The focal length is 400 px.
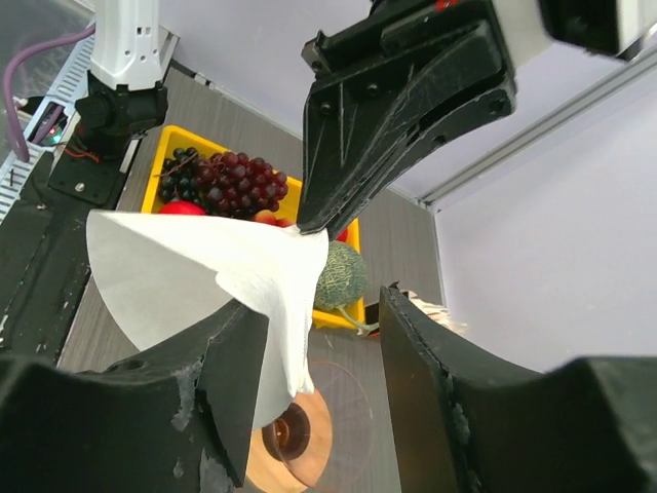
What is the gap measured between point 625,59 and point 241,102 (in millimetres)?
735

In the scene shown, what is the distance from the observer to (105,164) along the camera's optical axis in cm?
55.7

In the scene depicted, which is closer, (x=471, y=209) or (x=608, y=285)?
(x=608, y=285)

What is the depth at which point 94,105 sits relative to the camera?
466 millimetres

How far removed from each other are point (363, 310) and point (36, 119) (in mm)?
574

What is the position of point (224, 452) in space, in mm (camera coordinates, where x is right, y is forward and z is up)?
(-23, 88, -45)

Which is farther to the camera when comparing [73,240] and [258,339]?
[73,240]

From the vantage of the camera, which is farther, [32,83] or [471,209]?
[471,209]

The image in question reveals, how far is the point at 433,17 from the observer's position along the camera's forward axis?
178mm

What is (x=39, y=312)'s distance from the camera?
448 millimetres

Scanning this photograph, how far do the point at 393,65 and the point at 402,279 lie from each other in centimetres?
71.6

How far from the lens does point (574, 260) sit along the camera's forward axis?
2.483 feet

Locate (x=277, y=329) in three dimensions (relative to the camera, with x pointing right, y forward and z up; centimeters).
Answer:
(-1.9, 14.9, -3.1)

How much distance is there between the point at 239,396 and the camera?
4.01 inches

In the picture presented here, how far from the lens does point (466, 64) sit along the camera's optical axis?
179 millimetres

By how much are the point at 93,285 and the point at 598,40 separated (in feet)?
1.77

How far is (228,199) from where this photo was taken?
0.59 m
